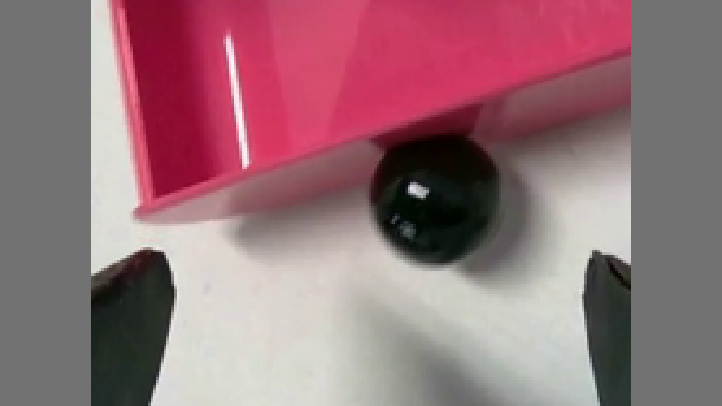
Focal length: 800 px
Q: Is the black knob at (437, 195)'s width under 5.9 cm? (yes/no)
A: yes
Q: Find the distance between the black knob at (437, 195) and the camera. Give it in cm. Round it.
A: Roughly 17 cm.
